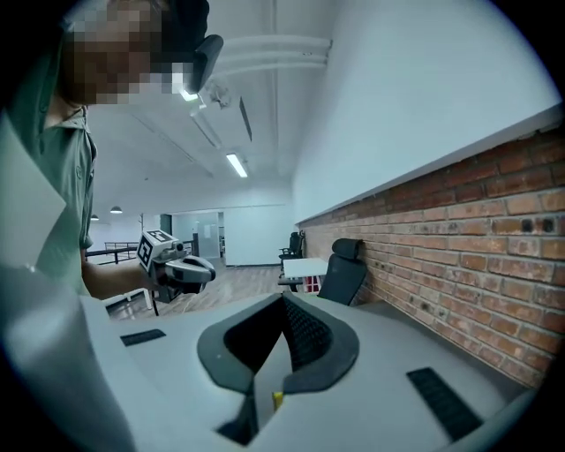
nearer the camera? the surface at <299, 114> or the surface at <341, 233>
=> surface at <341, 233>
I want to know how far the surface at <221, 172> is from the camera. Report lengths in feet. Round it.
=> 13
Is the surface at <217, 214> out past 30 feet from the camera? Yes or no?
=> no
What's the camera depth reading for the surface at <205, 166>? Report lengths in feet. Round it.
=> 12
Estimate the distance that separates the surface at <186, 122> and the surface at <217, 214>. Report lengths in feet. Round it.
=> 10
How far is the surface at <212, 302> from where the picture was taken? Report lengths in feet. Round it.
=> 6
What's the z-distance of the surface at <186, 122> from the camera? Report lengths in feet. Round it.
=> 6
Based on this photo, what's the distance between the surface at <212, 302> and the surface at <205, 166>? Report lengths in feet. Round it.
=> 12
